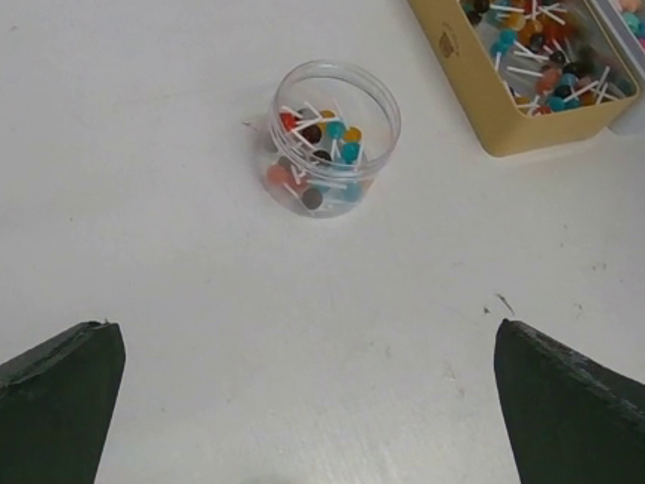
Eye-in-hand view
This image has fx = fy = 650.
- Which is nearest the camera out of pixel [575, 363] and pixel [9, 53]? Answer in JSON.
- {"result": "pixel [575, 363]"}
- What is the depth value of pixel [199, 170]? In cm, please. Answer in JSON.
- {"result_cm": 43.6}
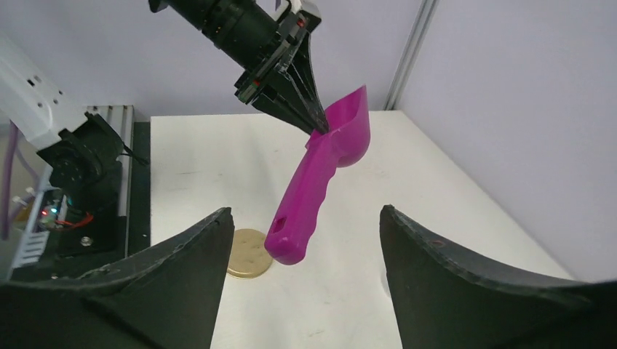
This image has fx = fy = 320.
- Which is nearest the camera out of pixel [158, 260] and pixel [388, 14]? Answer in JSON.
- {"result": "pixel [158, 260]"}
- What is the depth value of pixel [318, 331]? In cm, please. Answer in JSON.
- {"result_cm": 41.6}
